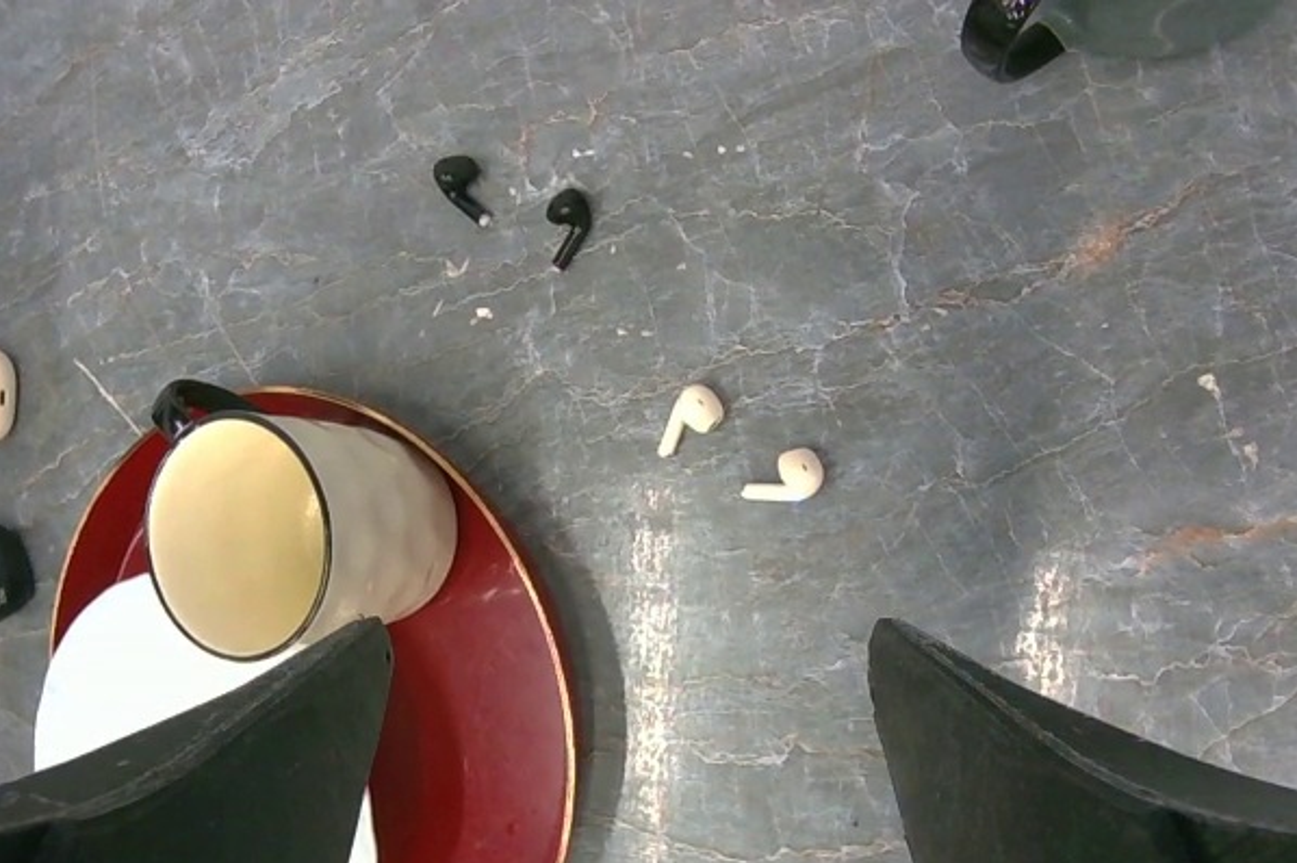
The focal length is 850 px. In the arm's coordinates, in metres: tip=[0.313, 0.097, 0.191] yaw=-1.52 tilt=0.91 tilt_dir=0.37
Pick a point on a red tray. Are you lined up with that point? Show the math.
Red tray: pixel (476, 757)
Spot straight below the gripper: (812, 568)
Gap right in the image ≈ -0.144 m
Gap up in the image ≈ -0.085 m
Image right, in the arm's axes = (cos(yaw), sin(yaw)) = (cos(-1.52), sin(-1.52)) = (0.051, -0.999)
Image up, in the arm's axes = (-sin(yaw), cos(yaw)) = (0.999, 0.051)
Move = gap right * image right + gap up * image up = -0.144 * (0.051, -0.999) + (-0.085) * (0.999, 0.051) = (-0.092, 0.140) m
New position = tip + move = (0.313, 0.097) + (-0.092, 0.140) = (0.221, 0.237) m
Length of the move = sqrt((-0.092)^2 + 0.140^2) = 0.168 m
Lined up (within 0.02 m)? 0.168 >= 0.02, so no
